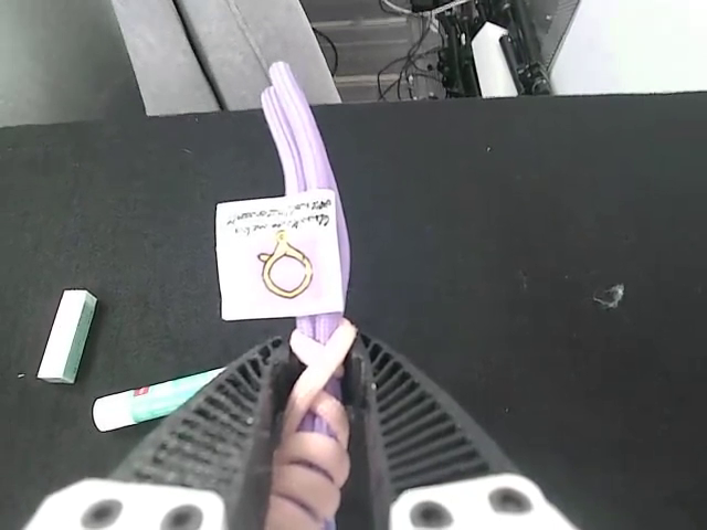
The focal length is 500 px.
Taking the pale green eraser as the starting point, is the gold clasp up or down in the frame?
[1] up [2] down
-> 1
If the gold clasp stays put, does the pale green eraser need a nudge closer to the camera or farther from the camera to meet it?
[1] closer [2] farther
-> 1
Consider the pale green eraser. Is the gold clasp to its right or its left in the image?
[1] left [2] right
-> 2
